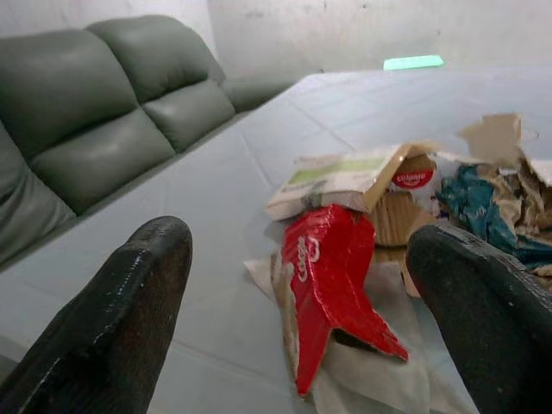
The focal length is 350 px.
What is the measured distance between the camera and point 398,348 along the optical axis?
0.502ft

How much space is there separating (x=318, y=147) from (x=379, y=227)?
20.1 cm

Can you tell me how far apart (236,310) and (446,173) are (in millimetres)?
178

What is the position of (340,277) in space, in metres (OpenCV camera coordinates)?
(0.034, 0.039, 0.191)

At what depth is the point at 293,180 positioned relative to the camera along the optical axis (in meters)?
0.297

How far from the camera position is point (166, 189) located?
14.68 inches

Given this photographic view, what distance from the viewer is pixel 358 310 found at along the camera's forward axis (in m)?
0.170

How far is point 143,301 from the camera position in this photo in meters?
0.067

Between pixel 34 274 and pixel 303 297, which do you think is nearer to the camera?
pixel 303 297

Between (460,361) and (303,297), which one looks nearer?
(460,361)

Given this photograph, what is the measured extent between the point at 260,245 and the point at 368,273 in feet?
0.271

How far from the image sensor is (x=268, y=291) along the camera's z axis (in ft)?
0.697

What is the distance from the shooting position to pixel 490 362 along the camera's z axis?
0.069 m

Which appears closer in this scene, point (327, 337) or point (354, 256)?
point (327, 337)

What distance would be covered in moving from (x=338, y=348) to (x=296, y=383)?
0.081 feet

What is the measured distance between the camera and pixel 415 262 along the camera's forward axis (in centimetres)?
10.0

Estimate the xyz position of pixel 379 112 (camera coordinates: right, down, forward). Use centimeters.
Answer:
(14.5, -13.4, 49.9)

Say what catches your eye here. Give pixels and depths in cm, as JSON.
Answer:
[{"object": "red wrapper", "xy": [333, 285], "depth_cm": 18.2}]
